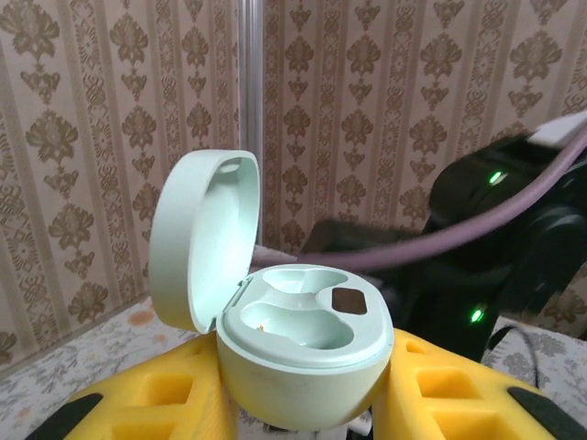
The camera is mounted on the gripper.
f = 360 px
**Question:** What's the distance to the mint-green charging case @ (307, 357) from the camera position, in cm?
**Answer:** 6.6

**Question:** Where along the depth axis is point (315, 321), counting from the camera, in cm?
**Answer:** 8.4

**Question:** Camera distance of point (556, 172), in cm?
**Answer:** 16.0

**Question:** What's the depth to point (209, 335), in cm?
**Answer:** 8.7

